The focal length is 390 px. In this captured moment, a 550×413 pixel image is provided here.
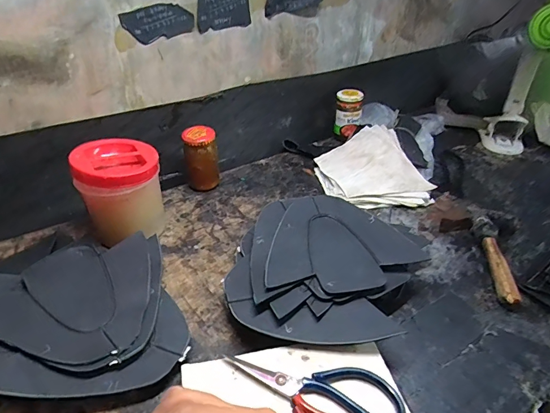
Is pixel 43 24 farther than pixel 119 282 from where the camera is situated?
Yes

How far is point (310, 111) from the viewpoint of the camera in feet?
2.983

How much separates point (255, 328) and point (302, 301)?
0.070 meters

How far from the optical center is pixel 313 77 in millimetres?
876

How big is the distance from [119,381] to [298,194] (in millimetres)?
451

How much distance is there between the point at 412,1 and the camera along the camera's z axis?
88.9 cm

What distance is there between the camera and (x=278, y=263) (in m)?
0.513

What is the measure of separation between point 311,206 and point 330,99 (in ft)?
1.303

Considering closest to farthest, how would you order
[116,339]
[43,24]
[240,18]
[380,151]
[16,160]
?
[116,339] → [43,24] → [16,160] → [240,18] → [380,151]

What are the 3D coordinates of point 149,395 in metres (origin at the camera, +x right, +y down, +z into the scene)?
(-0.137, 0.206, 0.423)

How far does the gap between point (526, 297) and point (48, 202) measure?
0.778 meters

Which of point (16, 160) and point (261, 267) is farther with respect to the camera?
point (16, 160)

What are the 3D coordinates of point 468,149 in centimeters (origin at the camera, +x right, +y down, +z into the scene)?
(44.1, -13.0, 88.2)

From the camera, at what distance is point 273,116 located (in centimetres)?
86.9

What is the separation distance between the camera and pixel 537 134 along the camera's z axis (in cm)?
86.9

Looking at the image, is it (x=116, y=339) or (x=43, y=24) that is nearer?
(x=116, y=339)

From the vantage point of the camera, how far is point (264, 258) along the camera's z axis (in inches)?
20.70

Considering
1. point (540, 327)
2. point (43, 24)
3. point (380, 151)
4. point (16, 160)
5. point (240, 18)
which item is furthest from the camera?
point (380, 151)

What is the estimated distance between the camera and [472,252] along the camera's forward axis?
618 mm

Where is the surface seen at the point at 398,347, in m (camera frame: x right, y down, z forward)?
(0.151, 0.172, 0.474)

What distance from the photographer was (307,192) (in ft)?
2.478

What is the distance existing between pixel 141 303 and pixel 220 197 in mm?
298

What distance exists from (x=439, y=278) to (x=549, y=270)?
153 millimetres
